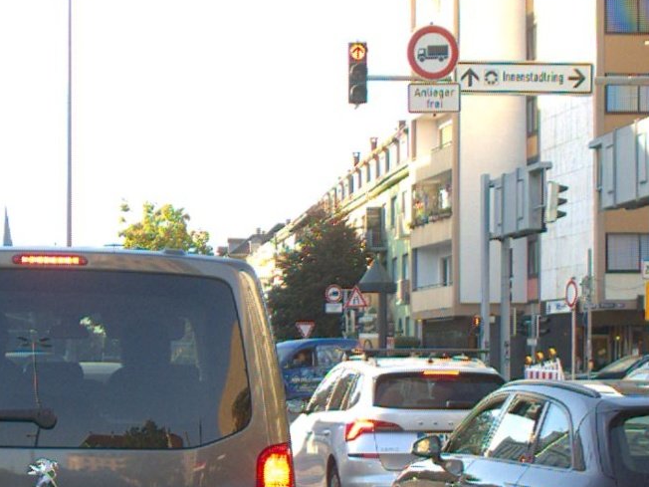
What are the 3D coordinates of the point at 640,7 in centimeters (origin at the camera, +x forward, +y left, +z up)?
(6253, -1159, 828)

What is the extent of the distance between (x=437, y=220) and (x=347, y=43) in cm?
4837

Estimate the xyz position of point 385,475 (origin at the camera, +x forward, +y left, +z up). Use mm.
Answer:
(13318, -499, -1821)

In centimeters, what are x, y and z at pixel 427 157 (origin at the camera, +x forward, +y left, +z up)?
(7236, -446, 356)

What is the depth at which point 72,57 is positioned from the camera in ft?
184

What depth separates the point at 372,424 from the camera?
13.4 m

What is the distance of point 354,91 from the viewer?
22498mm

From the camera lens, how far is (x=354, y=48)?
74.1ft

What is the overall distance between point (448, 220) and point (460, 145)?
3.01m

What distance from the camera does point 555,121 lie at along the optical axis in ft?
216

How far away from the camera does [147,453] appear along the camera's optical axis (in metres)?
5.43

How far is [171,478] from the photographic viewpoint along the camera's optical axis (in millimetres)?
5432

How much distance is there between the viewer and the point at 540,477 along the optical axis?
27.5ft

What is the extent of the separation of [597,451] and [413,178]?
2640 inches

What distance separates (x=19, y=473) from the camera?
5.34 metres

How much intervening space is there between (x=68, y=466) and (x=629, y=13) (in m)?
59.1
